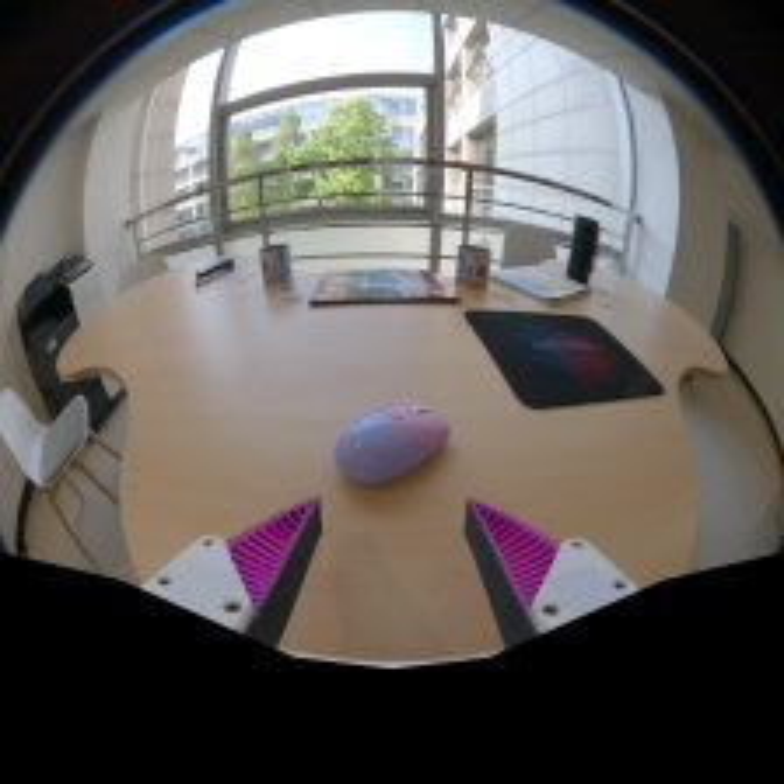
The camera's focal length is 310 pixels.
In comparison with the small pale lilac mouse, is the dark speaker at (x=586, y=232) positioned left or right in the photo?
Answer:
right
Which way, left or right, should the small pale lilac mouse be dragged across the image to reach the book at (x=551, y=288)?
Answer:
right
Can you tell me if the small pale lilac mouse is narrow enough for a gripper that opens to 100 millimetres? Yes or no?
Answer:
yes
Considering only the vertical axis of the image, is the book down or up from the small pale lilac mouse?
Answer:
up
Hey, in this wrist-cam shot, is the dark speaker down or up from the small pale lilac mouse?
Answer:
up
